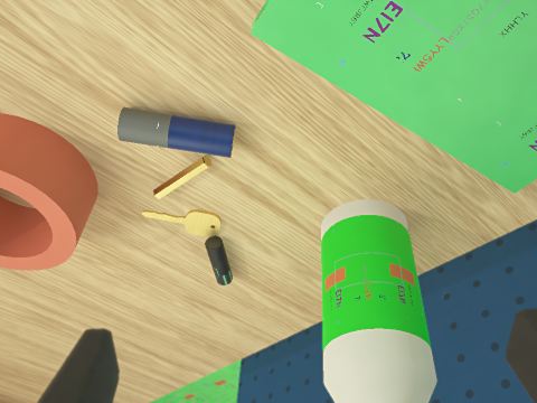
The left/right gap between the gripper fingers and the bottle seen at (x=373, y=308) measures 6.2cm to the right.
The straight-line distance between the gripper tips and the battery seen at (x=176, y=132) is 21.4cm.
In this image, the roll of tape seen at (x=17, y=169) sits on the gripper's left.
With the gripper as reference, the driver bit seen at (x=182, y=177) sits to the left.
